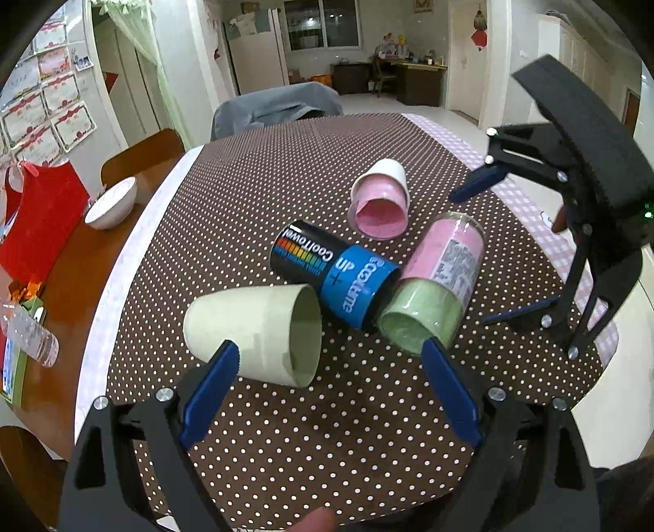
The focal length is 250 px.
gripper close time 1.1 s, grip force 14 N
Quick one: the grey-covered chair at x=278, y=109 nearer the lens than the pale green cup at x=254, y=334? Answer yes or no.
No.
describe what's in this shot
A gripper's view of a dining table with a brown polka-dot cloth holding several cups and cans, with a white bowl and a red bag to the left and a room with a fridge and desk behind.
What distance separates the dotted tablecloth at x=286, y=430 from the pale green cup at x=254, y=334? [m]
distance from the dotted tablecloth at x=286, y=430 to the pale green cup at x=254, y=334 is roughly 0.091 meters
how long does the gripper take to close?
The gripper takes 1.1 s to close.
Estimate how far from the lens the dotted tablecloth at x=286, y=430 is. [m]
Along the camera's viewing axis, the dotted tablecloth at x=286, y=430 is 0.176 meters out.
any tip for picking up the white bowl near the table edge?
Grip the rim gently, keep it level
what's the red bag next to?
The red bag is next to the wall with the calendar-like sheets, at the left edge of the table.
